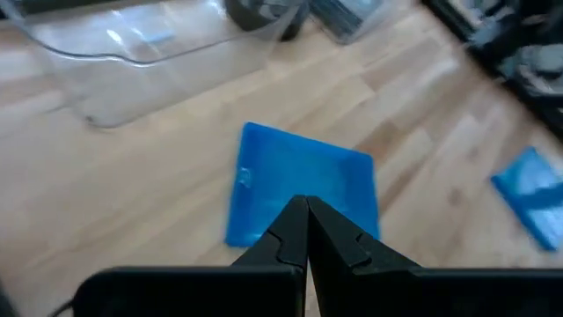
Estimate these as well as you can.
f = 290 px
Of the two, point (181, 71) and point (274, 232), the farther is point (181, 71).
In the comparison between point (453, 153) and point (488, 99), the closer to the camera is point (453, 153).
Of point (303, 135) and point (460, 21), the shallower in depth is point (303, 135).
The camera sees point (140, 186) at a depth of 0.27 m.
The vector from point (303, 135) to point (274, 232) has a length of 0.30 m.
